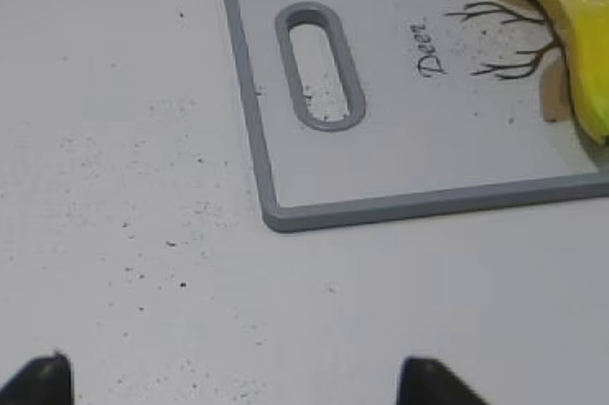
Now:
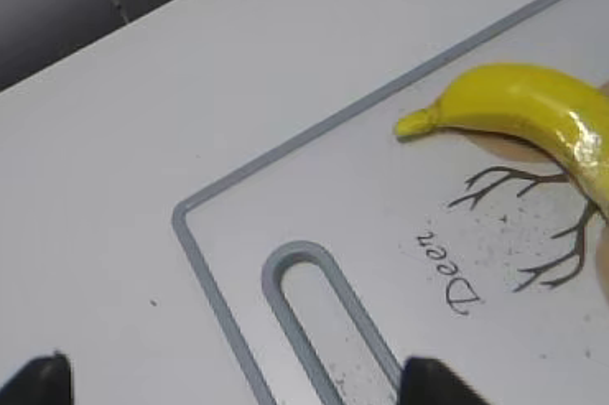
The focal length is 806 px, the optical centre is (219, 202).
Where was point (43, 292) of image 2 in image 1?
out of view
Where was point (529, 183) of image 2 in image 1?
[513, 18]
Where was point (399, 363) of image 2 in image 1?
[362, 90]
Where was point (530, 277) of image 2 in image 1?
[488, 69]
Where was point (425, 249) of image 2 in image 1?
[414, 33]
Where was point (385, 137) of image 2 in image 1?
out of view
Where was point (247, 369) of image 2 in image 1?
[240, 65]
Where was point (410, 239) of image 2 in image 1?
[405, 25]
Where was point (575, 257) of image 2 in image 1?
[528, 67]
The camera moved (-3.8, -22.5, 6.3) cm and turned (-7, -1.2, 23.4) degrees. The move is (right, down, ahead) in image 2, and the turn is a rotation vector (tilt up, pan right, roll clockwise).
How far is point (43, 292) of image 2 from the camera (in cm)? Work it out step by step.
Same point in image 1: out of view, so can't triangulate
Depth ≈ 47.3 cm
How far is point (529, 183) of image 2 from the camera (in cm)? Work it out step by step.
Same point in image 1: (513, 18)
Lens distortion: small
With the camera's turn undone = (513, 18) rotated by (7, 1.2, -23.4) degrees = (422, -201)
Disparity in y = -201 - 183 = -384 px
Pixels from centre = -201 - 202 = -403 px
Depth = (focal length * move down - pixels from centre * move ahead) / disparity = (806 * (-22.5) - (-403) * 6.3) / (-384) = (-18135 - (-2538.9)) / (-384) = -15596.1 / (-384) = 40.6 cm
